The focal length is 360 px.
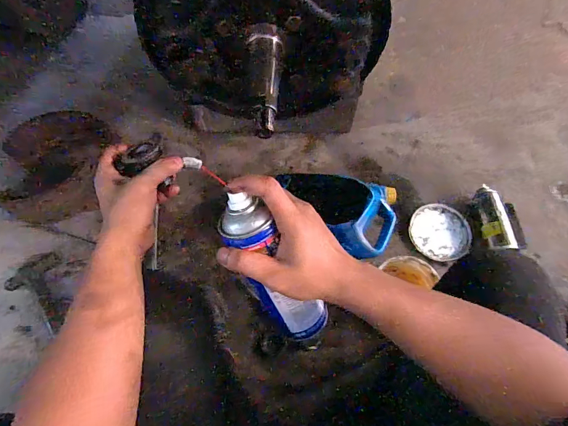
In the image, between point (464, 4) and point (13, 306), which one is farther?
point (464, 4)

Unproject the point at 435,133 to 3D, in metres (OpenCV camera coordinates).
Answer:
(0.429, -0.224, 1.009)

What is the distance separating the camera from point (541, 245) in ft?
3.062

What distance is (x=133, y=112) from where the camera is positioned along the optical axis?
1090 millimetres

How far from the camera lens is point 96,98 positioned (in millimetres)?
1068

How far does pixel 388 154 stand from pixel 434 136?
0.133 meters

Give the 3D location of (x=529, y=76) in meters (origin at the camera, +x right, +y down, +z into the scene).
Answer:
(0.705, -0.392, 1.025)

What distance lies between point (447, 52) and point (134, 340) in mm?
1244

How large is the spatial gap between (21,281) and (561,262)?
1.340 m

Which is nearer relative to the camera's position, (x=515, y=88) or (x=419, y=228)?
(x=419, y=228)

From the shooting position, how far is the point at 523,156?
3.119ft

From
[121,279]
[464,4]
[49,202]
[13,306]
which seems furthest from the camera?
[464,4]

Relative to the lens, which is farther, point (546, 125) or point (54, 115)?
point (54, 115)

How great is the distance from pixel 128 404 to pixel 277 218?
0.712 feet

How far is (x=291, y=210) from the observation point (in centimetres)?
32.1

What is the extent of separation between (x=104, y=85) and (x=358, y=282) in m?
1.066

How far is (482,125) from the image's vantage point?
1.036 meters

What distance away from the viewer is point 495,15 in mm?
1298

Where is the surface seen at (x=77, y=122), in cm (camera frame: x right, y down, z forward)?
(-60.0, -26.5, 103.9)

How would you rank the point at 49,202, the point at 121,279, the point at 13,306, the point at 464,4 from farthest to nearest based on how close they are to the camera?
the point at 464,4 → the point at 49,202 → the point at 13,306 → the point at 121,279

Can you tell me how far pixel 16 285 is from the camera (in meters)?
0.854

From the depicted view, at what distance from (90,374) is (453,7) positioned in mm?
1705

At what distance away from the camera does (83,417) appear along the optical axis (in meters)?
0.292
